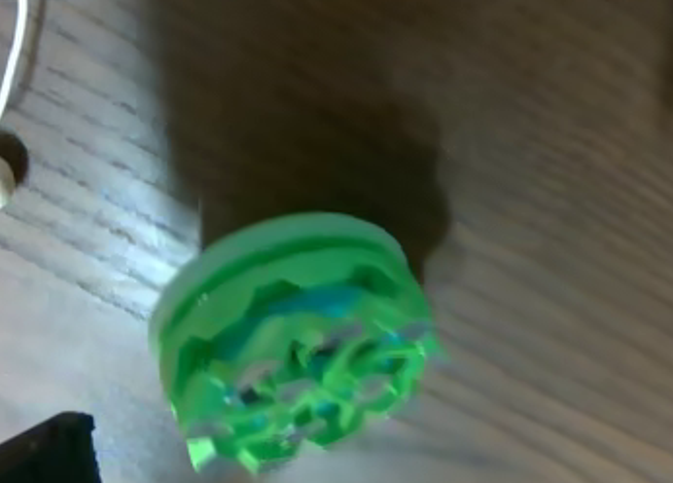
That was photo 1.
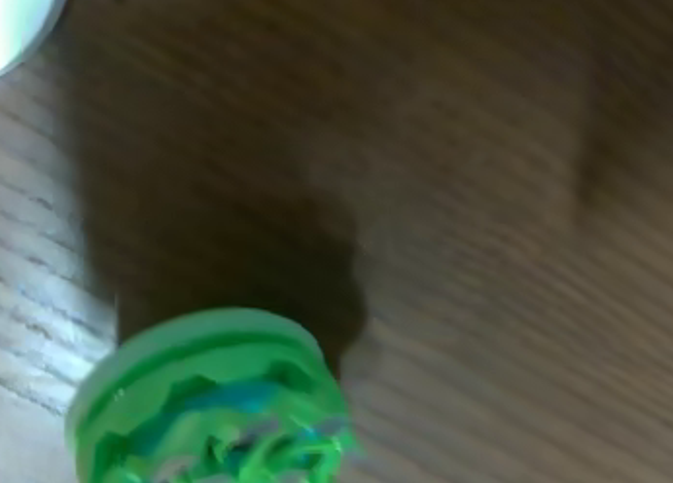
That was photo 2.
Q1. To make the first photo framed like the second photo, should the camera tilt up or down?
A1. up

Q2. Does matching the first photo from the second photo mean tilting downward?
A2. yes

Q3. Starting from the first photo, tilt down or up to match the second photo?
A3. up

